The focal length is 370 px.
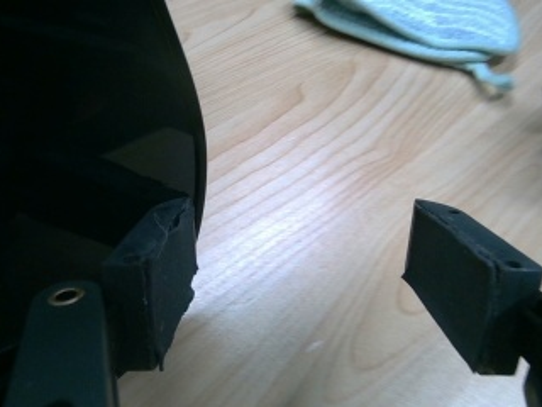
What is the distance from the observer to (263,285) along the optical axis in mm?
140

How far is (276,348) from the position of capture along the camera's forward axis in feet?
0.410

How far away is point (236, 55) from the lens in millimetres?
243

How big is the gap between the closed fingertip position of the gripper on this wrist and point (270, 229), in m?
0.045

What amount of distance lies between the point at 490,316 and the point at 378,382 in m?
0.064

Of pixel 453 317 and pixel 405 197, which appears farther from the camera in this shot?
pixel 405 197

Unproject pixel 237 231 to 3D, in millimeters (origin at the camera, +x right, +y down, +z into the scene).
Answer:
(-14, 12, 154)

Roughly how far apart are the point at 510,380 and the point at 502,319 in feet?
0.255

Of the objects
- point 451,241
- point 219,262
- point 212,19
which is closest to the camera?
point 451,241

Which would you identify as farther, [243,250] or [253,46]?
[253,46]

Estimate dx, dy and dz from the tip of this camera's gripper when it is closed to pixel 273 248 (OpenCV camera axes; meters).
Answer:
(-0.008, 0.012, 0.038)

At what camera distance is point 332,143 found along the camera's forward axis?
0.194 metres

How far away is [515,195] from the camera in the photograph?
181 millimetres

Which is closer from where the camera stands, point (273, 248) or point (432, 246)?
point (432, 246)

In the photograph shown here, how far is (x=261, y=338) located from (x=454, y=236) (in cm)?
7.5

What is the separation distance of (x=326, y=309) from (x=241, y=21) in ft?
0.748

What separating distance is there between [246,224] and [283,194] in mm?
24

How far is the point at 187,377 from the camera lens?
11.7 cm

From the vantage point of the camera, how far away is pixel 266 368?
12.1 centimetres

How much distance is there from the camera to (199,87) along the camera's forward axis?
21.7 cm

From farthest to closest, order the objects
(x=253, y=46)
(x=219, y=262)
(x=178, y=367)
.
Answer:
(x=253, y=46) > (x=219, y=262) > (x=178, y=367)

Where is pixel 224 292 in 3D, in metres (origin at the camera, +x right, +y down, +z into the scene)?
(-0.017, 0.033, 0.137)

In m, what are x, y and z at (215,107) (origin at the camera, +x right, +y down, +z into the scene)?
(-0.031, -0.054, 0.206)

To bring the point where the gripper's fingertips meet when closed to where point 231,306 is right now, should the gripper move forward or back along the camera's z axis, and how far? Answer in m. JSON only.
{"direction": "forward", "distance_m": 0.021}

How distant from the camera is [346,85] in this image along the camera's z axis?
0.228 metres

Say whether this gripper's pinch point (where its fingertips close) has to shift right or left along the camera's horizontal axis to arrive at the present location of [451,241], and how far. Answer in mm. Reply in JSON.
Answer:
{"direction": "right", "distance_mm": 31}

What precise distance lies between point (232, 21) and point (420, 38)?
13.4 cm
